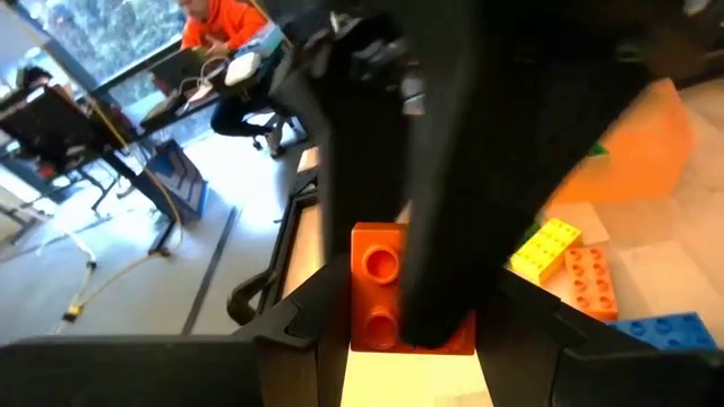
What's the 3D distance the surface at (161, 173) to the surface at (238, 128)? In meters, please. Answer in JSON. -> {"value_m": 0.64}
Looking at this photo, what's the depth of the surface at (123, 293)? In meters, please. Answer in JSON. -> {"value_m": 2.40}
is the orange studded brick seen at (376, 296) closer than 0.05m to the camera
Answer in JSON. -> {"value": false}
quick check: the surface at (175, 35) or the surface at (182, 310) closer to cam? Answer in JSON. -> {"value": "surface at (182, 310)"}
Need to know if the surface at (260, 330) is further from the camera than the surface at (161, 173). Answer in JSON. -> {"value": false}
